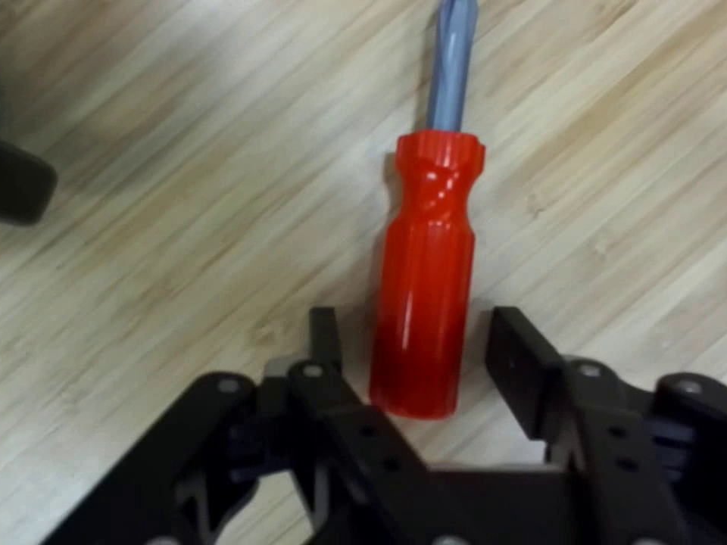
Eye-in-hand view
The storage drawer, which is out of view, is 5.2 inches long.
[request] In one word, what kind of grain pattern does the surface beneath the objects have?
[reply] Wood
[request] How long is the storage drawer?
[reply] 5.2 inches
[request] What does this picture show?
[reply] A red-handled screwdriver lies on a light wood-grain surface between the black fingers of a gripper.
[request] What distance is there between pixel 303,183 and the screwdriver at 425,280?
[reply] Around 4.9 centimetres
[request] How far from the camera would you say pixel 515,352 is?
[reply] Around 15.3 centimetres
